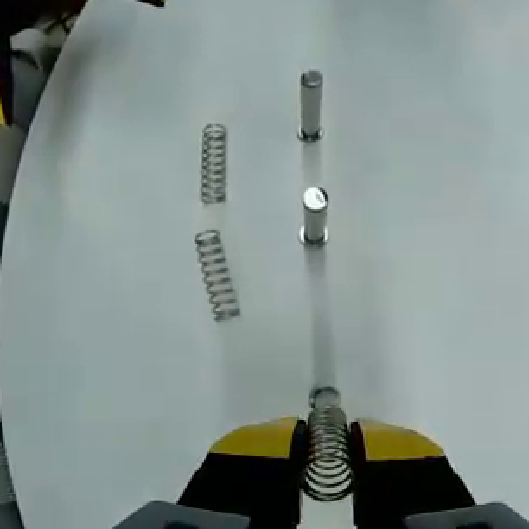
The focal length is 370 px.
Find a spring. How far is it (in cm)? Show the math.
Pixel: (208, 242)
Opposite edges: (205, 232), (227, 318)
Apparent size = √((227 − 205)² + (318 − 232)²) = 89 px
Real size ≈ 5.4 cm
Depth = focal length × real size / apparent size = 370 × 5.4 / 89 = 22.4 cm
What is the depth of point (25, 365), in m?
0.192
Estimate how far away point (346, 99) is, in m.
0.245
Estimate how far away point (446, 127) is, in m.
0.244
